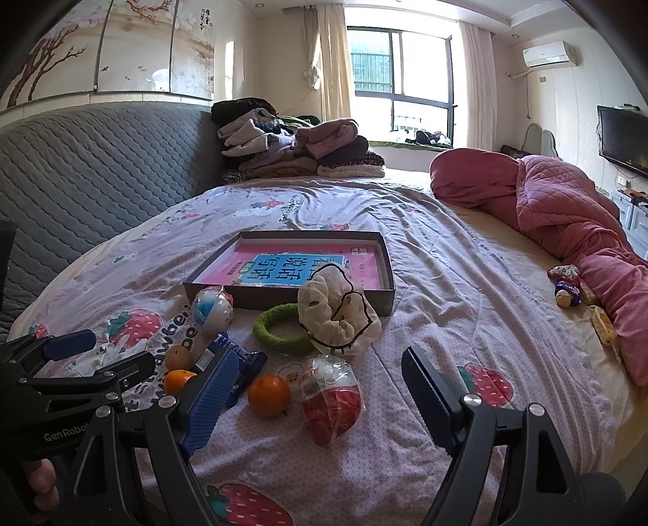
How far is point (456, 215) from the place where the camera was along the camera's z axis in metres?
0.705

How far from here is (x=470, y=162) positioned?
742 mm

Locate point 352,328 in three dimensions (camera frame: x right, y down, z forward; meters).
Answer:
(0.029, 0.042, 0.228)

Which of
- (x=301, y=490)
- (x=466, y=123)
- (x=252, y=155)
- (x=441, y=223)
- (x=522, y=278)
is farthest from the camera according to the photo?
(x=466, y=123)

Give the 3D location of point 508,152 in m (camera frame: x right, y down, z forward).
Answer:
(2.323, -1.636, 2.120)

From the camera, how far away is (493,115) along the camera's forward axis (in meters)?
1.941

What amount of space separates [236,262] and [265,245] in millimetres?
86

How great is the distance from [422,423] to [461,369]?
8.0 centimetres

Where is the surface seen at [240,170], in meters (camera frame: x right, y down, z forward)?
(-0.504, -0.701, 1.375)

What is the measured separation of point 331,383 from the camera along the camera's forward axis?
6.91 inches

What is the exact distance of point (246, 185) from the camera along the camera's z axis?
3.565ft

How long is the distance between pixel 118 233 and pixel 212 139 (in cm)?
92.0

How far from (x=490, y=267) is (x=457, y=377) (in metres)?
0.284

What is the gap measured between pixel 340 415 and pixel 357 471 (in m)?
0.051

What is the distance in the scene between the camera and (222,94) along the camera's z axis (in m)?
1.607

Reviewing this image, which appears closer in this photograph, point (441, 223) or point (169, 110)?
point (441, 223)

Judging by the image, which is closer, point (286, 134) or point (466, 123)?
point (286, 134)

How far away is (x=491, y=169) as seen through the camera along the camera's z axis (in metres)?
0.688

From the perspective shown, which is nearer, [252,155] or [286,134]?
[252,155]

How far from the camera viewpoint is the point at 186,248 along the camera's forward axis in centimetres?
52.0

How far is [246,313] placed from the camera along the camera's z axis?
322 millimetres

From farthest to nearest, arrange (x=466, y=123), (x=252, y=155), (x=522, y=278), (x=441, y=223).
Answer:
(x=466, y=123) → (x=252, y=155) → (x=441, y=223) → (x=522, y=278)

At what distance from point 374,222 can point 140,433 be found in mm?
633
